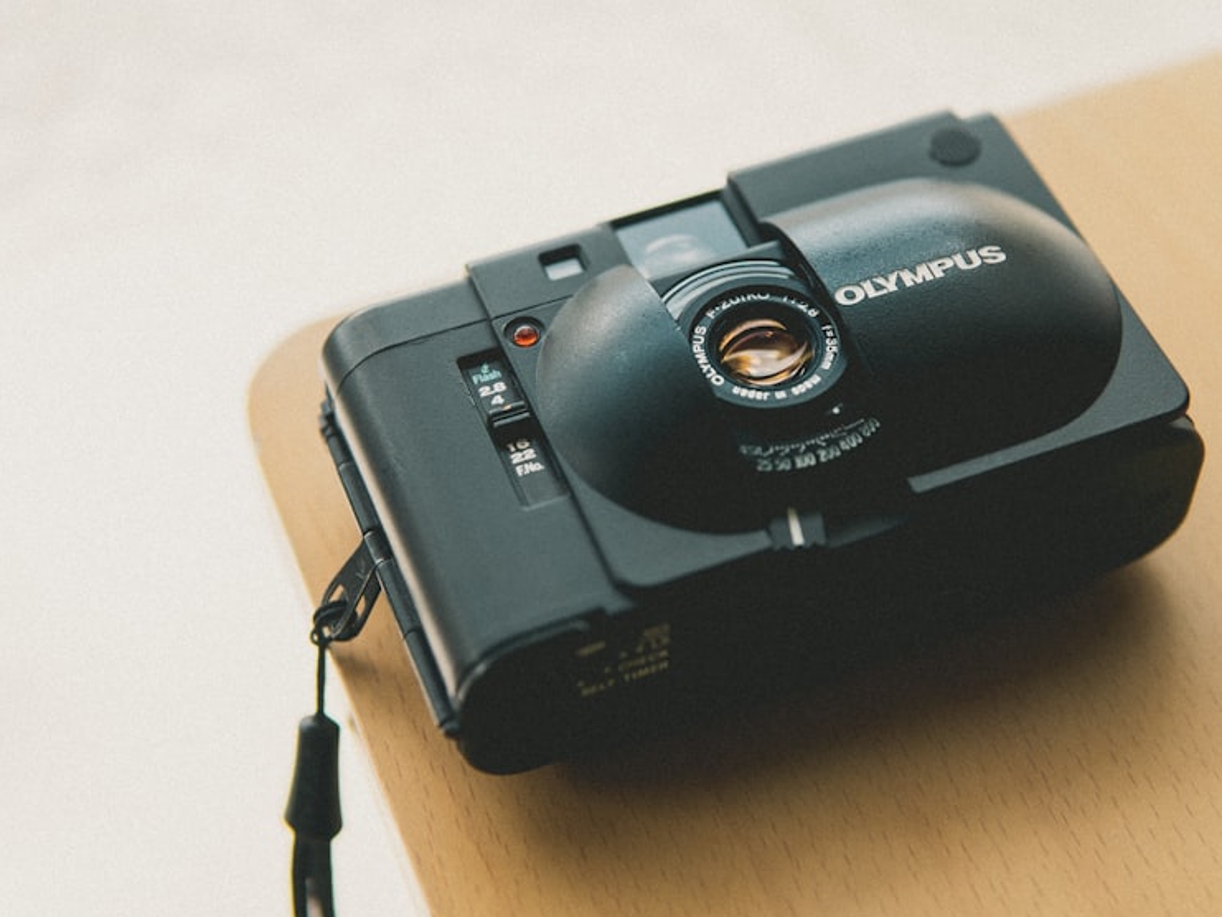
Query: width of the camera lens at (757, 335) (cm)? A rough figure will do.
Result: Maybe 2 centimetres.
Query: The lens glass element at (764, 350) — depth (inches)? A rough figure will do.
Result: About 13 inches.
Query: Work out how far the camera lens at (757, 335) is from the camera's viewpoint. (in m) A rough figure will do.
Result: 0.33 metres, roughly.
